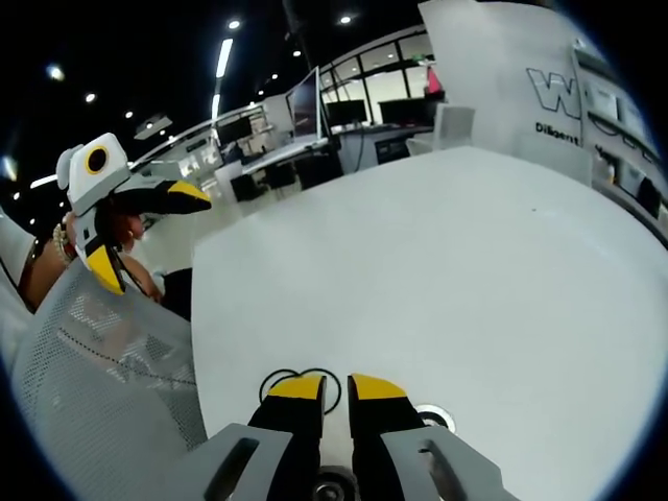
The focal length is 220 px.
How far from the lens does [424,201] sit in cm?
38.4

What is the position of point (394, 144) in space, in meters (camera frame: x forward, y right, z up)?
(1.870, 0.558, 1.185)

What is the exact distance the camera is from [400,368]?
0.158m

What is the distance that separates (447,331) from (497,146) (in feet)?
7.461

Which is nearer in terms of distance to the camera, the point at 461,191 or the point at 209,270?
the point at 209,270

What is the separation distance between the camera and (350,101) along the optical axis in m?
2.145

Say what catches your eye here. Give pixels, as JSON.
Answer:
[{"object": "rings", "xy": [284, 376]}]

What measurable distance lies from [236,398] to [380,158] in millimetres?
2178

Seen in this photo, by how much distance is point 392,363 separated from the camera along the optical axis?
6.41 inches

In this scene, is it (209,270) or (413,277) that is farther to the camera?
(209,270)

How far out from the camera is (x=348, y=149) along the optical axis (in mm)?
1971

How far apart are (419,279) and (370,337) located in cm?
9.0

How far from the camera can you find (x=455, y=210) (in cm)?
33.8

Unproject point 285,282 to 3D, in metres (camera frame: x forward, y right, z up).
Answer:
(0.276, -0.065, -0.021)

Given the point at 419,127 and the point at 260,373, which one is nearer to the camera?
the point at 260,373

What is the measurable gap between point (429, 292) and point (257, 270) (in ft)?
0.770

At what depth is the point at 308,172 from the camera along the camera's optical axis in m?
2.625

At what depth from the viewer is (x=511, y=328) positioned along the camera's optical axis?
15.2 cm
